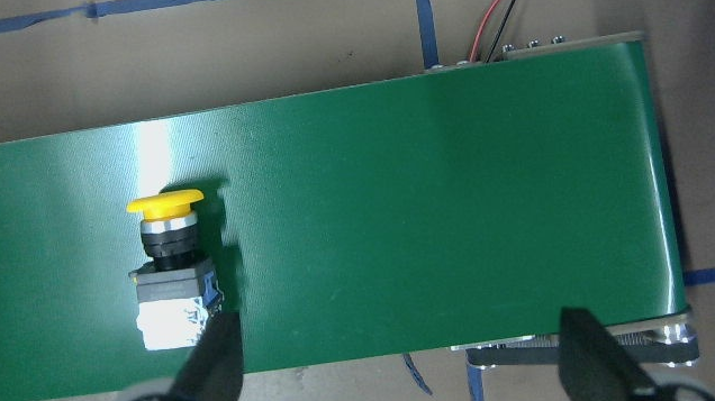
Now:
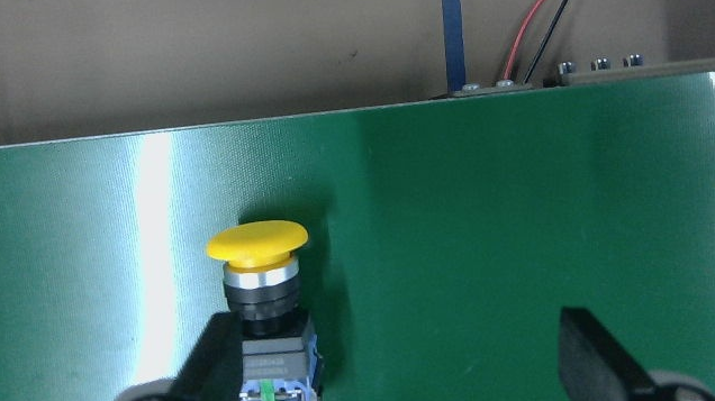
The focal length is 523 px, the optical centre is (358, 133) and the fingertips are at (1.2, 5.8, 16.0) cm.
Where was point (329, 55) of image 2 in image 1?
[331, 55]
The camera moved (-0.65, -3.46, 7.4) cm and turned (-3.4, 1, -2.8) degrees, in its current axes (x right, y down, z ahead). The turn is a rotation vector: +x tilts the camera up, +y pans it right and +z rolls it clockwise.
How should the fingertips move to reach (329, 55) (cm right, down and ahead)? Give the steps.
Same point in image 1: (331, 55)
Lens distortion: small
Corrected for the turn = (331, 55) rotated by (3.4, -1, 2.8) degrees = (326, 21)
Parallax in y = 21 − 55 = -34 px
Pixels from centre = 21 − 133 = -112 px
Depth = (focal length × move down − pixels from centre × move ahead) / parallax = (523 × (-3.46) − (-112) × 7.4) / (-34) = (-1809.58 − (-828.8)) / (-34) = -980.78 / (-34) = 28.8 cm
Right of the camera = (x − centre x) × depth / focal length = (329 − 358) × 28.8 / 523 = -1.6 cm
Down from the camera = (y − centre y) × depth / focal length = (55 − 133) × 28.8 / 523 = -4.3 cm
Offset = (right, down, depth) − fingertips = (-1.6, -4.3, 28.8) − (1.2, 5.8, 16.0) = (-2.8, -10.1, 12.8) cm
Between the fingers? no
